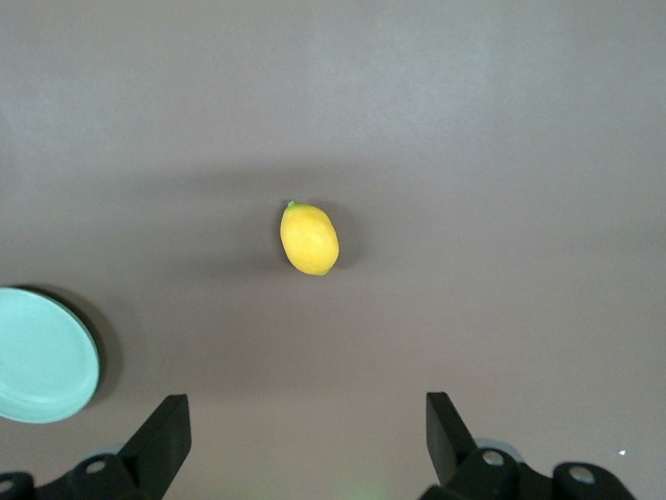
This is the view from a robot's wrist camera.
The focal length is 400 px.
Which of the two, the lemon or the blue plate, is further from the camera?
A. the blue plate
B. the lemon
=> A
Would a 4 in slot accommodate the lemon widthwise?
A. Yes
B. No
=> A
